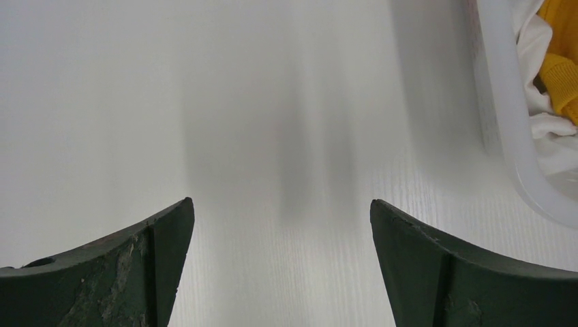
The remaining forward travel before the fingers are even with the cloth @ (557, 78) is 0.053 metres.
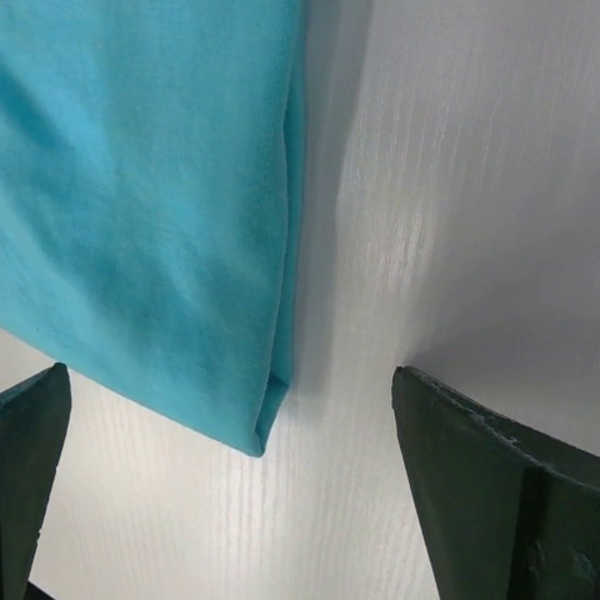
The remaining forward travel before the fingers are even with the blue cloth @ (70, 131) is 0.072 metres.
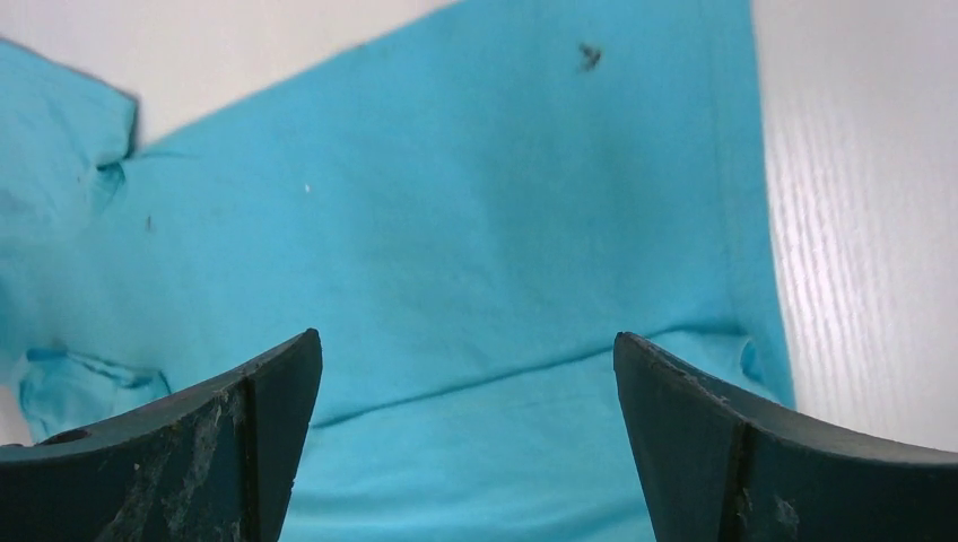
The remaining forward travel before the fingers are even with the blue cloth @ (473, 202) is 0.114 metres.
